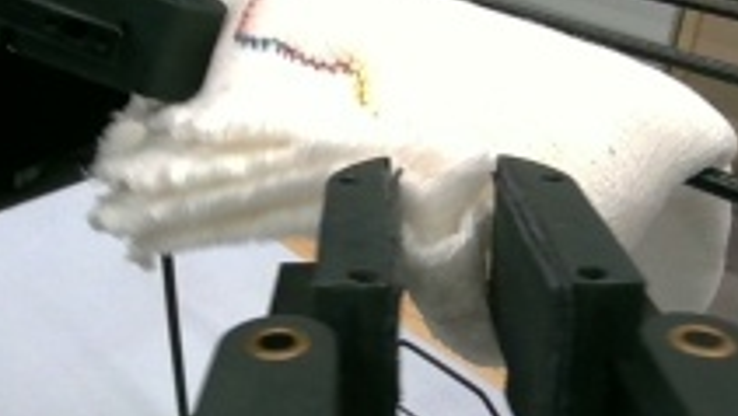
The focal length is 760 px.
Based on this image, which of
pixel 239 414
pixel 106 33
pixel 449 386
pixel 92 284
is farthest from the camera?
pixel 92 284

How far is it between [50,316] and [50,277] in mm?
42

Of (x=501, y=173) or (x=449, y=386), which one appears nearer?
(x=501, y=173)

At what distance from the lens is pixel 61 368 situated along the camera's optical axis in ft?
1.47

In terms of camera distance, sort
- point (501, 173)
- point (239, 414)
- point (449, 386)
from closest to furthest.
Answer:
point (239, 414) < point (501, 173) < point (449, 386)

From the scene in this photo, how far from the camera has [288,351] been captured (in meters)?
0.07

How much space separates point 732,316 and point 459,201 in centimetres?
152.9

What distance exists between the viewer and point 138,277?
52.1 cm

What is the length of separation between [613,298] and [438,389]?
0.38 m

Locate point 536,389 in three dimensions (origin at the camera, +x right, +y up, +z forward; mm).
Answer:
(18, -20, 83)

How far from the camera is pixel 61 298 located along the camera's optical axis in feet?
1.64

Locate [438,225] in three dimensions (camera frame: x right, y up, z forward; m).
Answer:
(0.010, -0.002, 0.108)

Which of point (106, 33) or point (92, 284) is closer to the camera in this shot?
point (106, 33)

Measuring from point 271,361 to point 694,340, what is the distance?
0.128 feet

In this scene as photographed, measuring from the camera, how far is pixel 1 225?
0.56m

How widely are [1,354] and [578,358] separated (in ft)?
1.48

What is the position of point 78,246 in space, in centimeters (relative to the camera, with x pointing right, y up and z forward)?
(-20.7, -2.7, 54.8)

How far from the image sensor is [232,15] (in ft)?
0.60

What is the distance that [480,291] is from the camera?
105 millimetres

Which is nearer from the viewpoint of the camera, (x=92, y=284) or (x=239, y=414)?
(x=239, y=414)

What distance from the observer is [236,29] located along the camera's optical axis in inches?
7.08

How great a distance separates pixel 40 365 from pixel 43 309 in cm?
5.1

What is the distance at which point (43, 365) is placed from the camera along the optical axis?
44.9 cm
